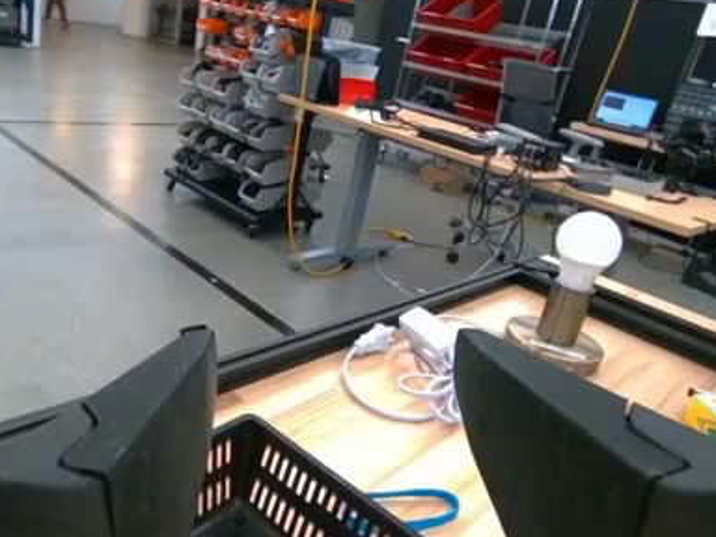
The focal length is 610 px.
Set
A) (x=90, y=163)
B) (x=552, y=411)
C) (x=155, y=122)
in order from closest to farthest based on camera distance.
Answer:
(x=552, y=411), (x=90, y=163), (x=155, y=122)

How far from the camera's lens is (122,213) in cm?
306.6

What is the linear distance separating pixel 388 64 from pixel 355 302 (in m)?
3.170

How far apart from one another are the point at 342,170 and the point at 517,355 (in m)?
3.919

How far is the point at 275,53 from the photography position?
2.785m

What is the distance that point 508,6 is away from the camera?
15.484ft

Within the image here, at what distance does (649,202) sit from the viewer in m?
1.984

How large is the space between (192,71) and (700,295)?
2668 millimetres

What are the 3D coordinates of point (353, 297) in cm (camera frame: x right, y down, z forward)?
(-2.9, 12.8, 273.2)

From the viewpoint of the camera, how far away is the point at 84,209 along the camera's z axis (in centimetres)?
297.1

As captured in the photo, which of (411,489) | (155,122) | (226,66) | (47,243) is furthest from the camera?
(155,122)

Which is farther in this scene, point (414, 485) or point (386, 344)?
point (386, 344)

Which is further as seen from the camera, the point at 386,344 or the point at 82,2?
the point at 82,2

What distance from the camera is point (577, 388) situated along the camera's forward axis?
83 millimetres

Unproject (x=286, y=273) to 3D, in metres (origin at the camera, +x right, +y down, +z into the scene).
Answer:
(-0.342, 0.021, 2.807)

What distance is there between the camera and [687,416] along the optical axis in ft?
1.899

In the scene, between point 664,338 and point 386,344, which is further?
point 664,338

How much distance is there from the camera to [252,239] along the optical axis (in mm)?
3126

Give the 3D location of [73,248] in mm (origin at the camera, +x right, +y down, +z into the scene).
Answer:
(-1258, -86, 2536)

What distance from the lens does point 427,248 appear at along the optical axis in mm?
3560

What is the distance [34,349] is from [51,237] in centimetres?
95.3

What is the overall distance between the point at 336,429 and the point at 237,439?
12.2 cm

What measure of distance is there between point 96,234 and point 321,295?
1114 mm
